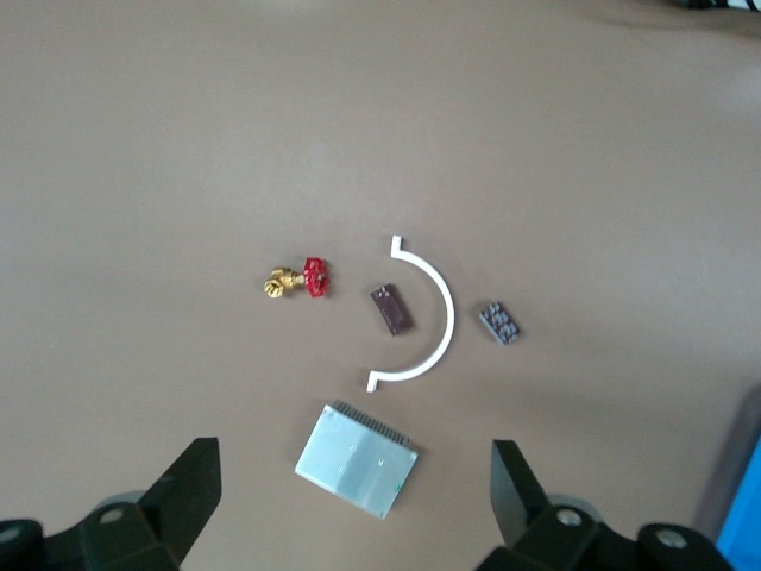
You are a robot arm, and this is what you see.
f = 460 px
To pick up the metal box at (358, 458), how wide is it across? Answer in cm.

About 12.9 cm.

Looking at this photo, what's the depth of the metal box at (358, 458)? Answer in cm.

The camera is 57.6 cm from the metal box at (358, 458).

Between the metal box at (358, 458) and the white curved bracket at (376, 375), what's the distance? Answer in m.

My estimate is 0.106 m.

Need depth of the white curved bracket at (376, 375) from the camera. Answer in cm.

About 58.1 cm from the camera.

